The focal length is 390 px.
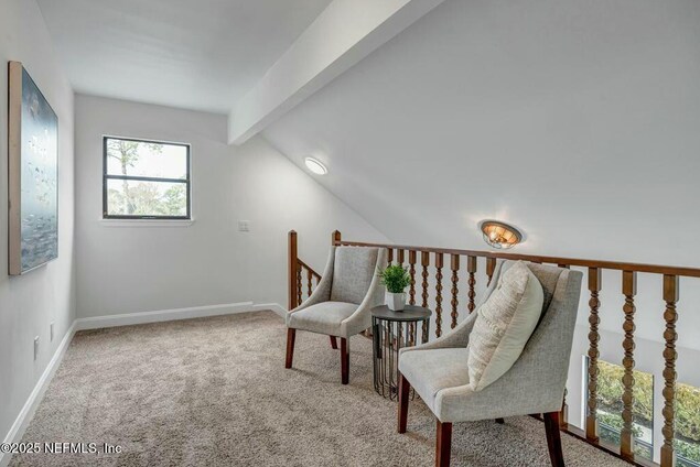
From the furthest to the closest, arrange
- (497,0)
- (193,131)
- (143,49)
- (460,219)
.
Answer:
(193,131), (460,219), (143,49), (497,0)

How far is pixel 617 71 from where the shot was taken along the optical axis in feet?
5.71

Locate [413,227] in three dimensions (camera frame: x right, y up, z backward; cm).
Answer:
(75, 7, -462)

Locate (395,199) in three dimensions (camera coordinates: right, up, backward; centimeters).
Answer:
(49, 36, -423)

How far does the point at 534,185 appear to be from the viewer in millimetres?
2761

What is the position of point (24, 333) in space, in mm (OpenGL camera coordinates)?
(-1841, -564, -2214)

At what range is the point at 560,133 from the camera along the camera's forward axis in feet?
7.29

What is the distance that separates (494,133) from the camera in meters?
2.51

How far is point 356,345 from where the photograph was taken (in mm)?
3448

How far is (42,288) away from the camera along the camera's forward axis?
2.62 metres

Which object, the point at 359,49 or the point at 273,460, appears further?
the point at 359,49

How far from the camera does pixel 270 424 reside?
2134mm

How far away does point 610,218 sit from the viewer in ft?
8.70

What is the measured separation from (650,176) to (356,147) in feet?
7.37

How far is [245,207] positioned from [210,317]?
1389 mm

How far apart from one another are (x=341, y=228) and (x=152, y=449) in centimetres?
386

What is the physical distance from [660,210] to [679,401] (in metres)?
2.35

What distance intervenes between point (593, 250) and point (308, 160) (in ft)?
10.1

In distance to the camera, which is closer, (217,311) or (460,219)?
(460,219)

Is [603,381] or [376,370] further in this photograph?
[603,381]

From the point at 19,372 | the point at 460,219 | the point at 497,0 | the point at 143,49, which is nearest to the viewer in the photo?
the point at 497,0

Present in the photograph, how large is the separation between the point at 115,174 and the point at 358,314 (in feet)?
10.6

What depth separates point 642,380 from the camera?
12.0 feet
